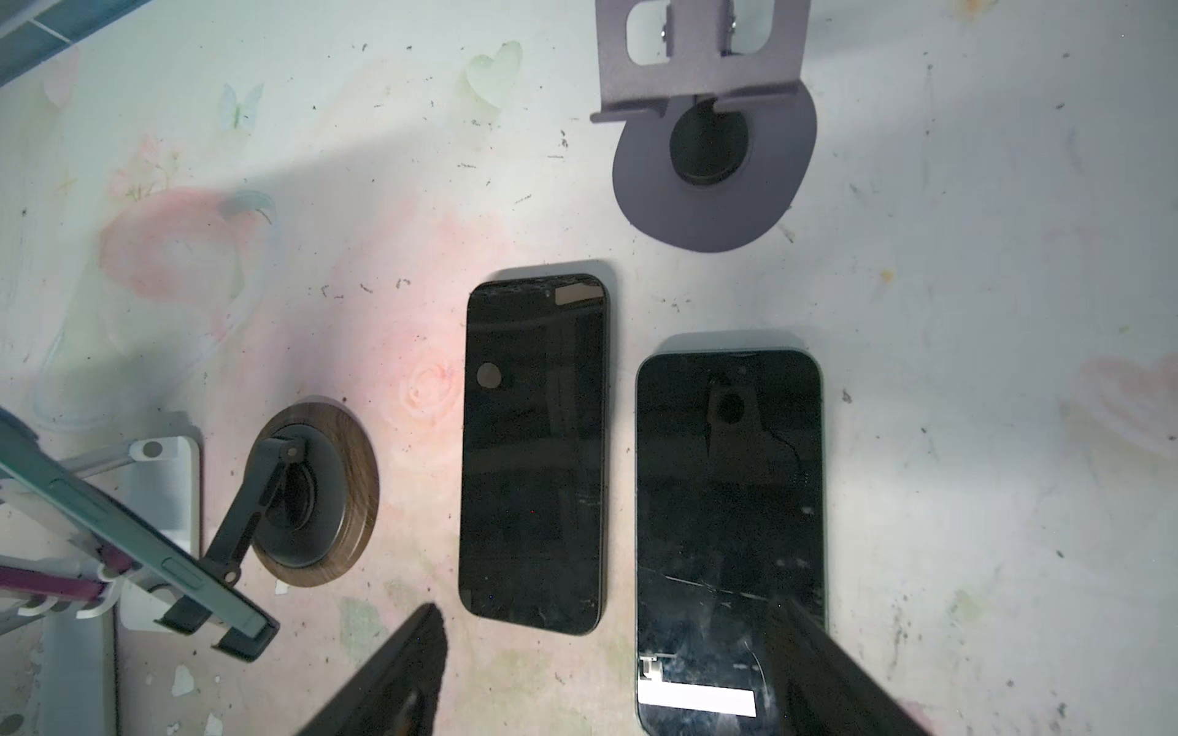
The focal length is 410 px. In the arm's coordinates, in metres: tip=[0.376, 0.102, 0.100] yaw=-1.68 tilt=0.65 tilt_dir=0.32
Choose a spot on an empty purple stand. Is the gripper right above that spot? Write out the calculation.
Empty purple stand: pixel (713, 172)
Where the gripper would land: (656, 536)
Offset right in the picture: about 0.026 m
Offset up in the picture: about 0.146 m
Picture right, in the arm's axes = (cos(yaw), sin(yaw)) = (cos(-1.68), sin(-1.68)) = (-0.109, -0.994)
Picture up, in the arm's axes = (-sin(yaw), cos(yaw)) = (0.994, -0.109)
Move = offset right * picture right + offset up * picture up = 0.026 * (-0.109, -0.994) + 0.146 * (0.994, -0.109) = (0.142, -0.042) m
Goal = tip + move = (0.376, 0.102) + (0.142, -0.042) = (0.518, 0.060) m
Length of the move = sqrt(0.142^2 + (-0.042)^2) = 0.148 m
Lined up (within 0.02 m)? 0.148 >= 0.02, so no
